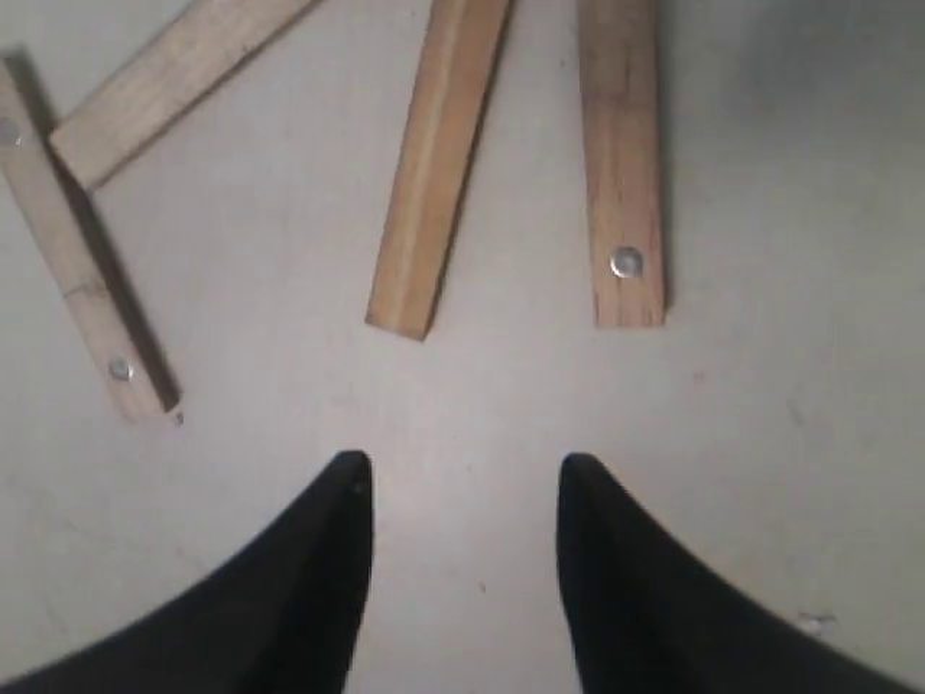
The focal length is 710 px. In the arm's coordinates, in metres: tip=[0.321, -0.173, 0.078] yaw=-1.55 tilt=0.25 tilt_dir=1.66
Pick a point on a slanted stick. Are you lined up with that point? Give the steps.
Slanted stick: at (175, 74)
Spot straight below the gripper: (542, 318)
Offset right in the image ~ -0.101 m
Offset up in the image ~ 0.063 m
Image right, in the arm's axes = (cos(yaw), sin(yaw)) = (cos(-1.55), sin(-1.55)) = (0.021, -1.000)
Image up, in the arm's axes = (-sin(yaw), cos(yaw)) = (1.000, 0.021)
Move = offset right * image right + offset up * image up = -0.101 * (0.021, -1.000) + 0.063 * (1.000, 0.021) = (0.061, 0.102) m
Target = tip + move = (0.321, -0.173) + (0.061, 0.102) = (0.382, -0.071) m
Length of the move = sqrt(0.061**2 + 0.102**2) = 0.119 m
Lined up (within 0.02 m)? 0.119 >= 0.02, so no
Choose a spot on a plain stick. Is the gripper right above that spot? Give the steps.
Plain stick: at (441, 161)
Spot straight below the gripper: (542, 318)
Offset right in the image ~ -0.028 m
Offset up in the image ~ 0.043 m
Image right, in the arm's axes = (cos(yaw), sin(yaw)) = (cos(-1.55), sin(-1.55)) = (0.021, -1.000)
Image up, in the arm's axes = (-sin(yaw), cos(yaw)) = (1.000, 0.021)
Move = offset right * image right + offset up * image up = -0.028 * (0.021, -1.000) + 0.043 * (1.000, 0.021) = (0.042, 0.029) m
Target = tip + move = (0.321, -0.173) + (0.042, 0.029) = (0.363, -0.144) m
Length of the move = sqrt(0.042**2 + 0.029**2) = 0.051 m
Lined up (within 0.02 m)? 0.051 >= 0.02, so no
